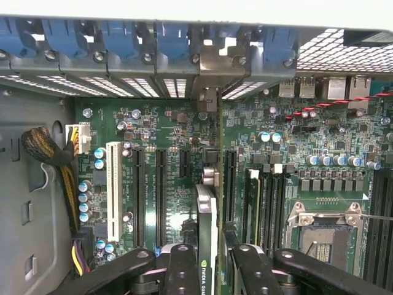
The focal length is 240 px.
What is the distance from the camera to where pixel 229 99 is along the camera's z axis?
20.6 centimetres

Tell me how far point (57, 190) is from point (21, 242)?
1.96 inches

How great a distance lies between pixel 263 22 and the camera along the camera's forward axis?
0.064 metres

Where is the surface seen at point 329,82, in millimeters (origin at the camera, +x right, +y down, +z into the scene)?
(106, -54, 190)

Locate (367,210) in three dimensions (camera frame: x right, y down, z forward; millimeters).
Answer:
(167, 58, 232)

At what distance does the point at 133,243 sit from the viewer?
0.732 feet

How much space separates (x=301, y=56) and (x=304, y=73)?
3.8cm

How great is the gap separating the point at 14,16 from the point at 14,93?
101 millimetres

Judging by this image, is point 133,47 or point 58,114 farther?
point 58,114

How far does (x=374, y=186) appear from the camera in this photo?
0.747 ft

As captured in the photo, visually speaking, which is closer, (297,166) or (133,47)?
(133,47)

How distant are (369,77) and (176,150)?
167 mm

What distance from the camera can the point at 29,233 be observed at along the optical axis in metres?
0.161

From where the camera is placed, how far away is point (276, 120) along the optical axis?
218mm

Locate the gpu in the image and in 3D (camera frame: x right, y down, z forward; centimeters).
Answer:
[207, 216], at (0.6, 3.6, 13.5)

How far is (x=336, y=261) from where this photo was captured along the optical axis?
0.770ft

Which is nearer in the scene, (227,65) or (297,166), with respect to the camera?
(227,65)

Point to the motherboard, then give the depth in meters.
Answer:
[165,132], 0.215 meters

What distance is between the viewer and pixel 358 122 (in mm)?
223
